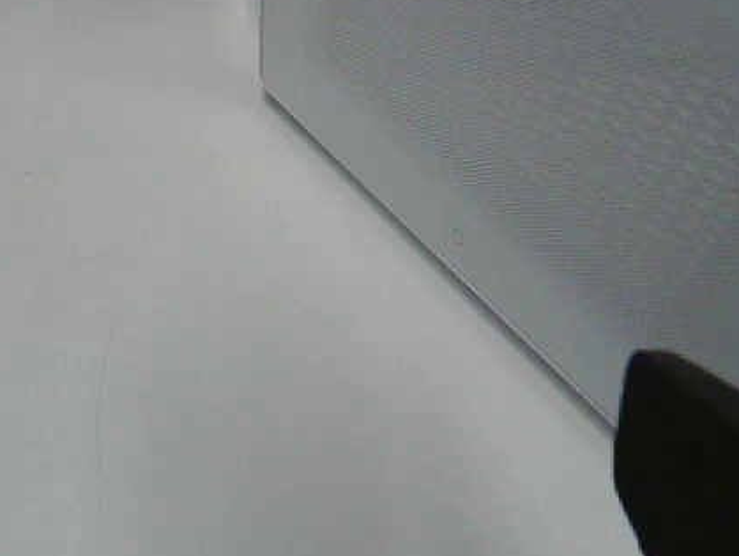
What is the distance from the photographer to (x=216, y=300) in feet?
1.46

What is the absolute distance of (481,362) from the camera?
43.9 cm

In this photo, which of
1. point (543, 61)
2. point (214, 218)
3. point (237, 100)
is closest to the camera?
point (543, 61)

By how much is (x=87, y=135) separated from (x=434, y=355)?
0.810ft

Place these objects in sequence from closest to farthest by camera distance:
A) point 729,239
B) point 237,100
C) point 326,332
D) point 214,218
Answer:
point 729,239
point 326,332
point 214,218
point 237,100

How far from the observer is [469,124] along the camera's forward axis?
1.292 ft

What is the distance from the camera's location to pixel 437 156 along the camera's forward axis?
0.42m

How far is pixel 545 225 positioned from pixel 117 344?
8.28 inches

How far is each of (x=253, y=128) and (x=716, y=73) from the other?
30.2 centimetres

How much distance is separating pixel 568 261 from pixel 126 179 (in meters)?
0.25

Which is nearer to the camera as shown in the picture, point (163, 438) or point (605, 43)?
point (605, 43)

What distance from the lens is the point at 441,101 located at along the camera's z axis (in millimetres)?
402

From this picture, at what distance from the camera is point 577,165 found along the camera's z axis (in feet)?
1.16

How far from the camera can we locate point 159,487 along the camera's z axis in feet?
1.25

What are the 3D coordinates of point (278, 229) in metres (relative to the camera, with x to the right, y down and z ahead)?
(-0.050, -0.027, 0.479)

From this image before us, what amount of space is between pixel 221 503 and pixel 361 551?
0.206ft

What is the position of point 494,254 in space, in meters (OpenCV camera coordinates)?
(0.059, -0.012, 0.426)

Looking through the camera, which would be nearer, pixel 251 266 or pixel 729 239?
pixel 729 239

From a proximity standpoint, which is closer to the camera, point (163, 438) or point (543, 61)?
point (543, 61)

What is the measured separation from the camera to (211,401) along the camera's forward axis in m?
0.41

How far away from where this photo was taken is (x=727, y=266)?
0.32m

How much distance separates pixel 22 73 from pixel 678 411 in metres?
0.52

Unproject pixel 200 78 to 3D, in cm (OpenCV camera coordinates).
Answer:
(-10.9, -12.8, 55.2)
